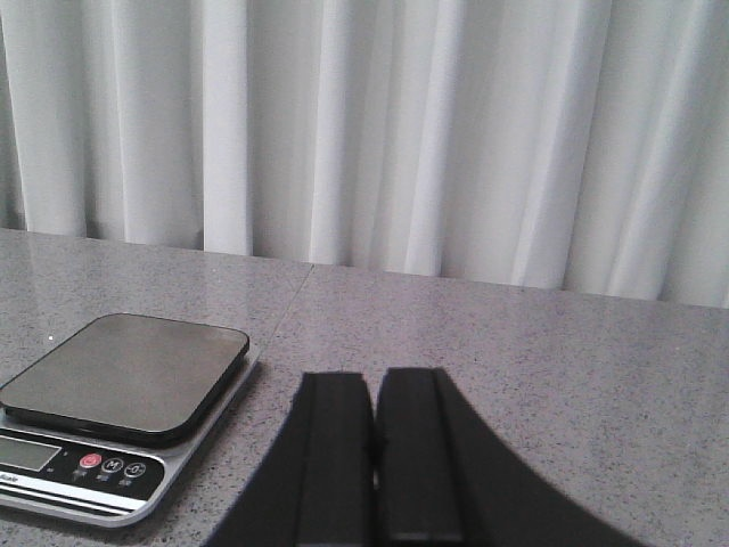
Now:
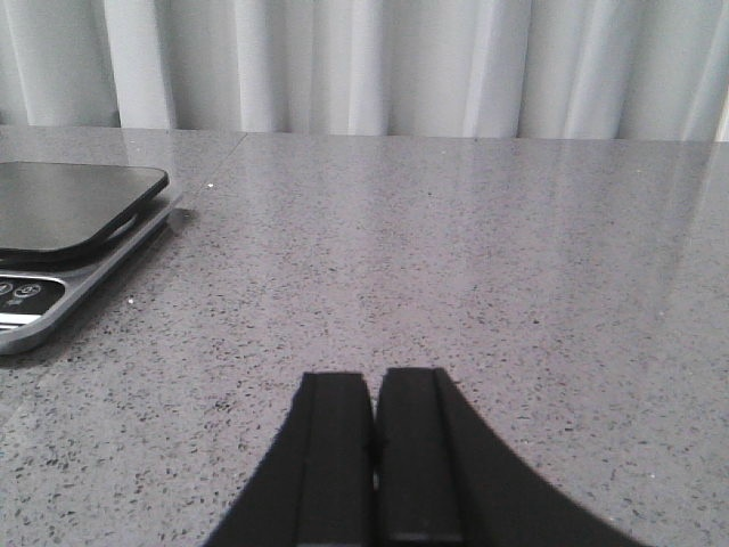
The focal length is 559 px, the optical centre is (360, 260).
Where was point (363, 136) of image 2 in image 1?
[418, 276]
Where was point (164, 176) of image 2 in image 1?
[247, 340]
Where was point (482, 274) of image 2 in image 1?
hidden
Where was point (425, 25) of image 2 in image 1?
[482, 185]
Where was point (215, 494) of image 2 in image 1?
out of view
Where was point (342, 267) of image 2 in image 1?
hidden
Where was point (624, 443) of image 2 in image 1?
out of view
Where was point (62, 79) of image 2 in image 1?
[159, 205]
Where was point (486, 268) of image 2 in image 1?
hidden
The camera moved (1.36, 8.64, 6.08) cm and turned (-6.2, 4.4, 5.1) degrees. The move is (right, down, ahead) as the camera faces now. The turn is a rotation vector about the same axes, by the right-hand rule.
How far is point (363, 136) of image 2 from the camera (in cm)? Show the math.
In image 1: (418, 276)
Lens distortion: small
Corrected for the turn = (418, 276) rotated by (6.2, -4.4, -5.1) degrees = (373, 212)
Disparity in y = 212 - 136 = 76 px
Pixels from centre = 212 - 260 = -48 px
Depth = (focal length * move down - pixels from centre * move ahead) / disparity = (559 * 8.64 - (-48) * 6.08) / 76 = (4829.76 - (-291.84)) / 76 = 5121.6 / 76 = 67.4 cm
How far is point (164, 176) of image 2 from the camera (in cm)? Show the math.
In image 1: (247, 340)
Lens distortion: small
Corrected for the turn = (247, 340) rotated by (6.2, -4.4, -5.1) degrees = (208, 292)
Disparity in y = 292 - 176 = 116 px
Pixels from centre = 292 - 260 = 32 px
Depth = (focal length * move down - pixels from centre * move ahead) / disparity = (559 * 8.64 - 32 * 6.08) / 116 = (4829.76 - 194.56) / 116 = 4635.2 / 116 = 40.0 cm
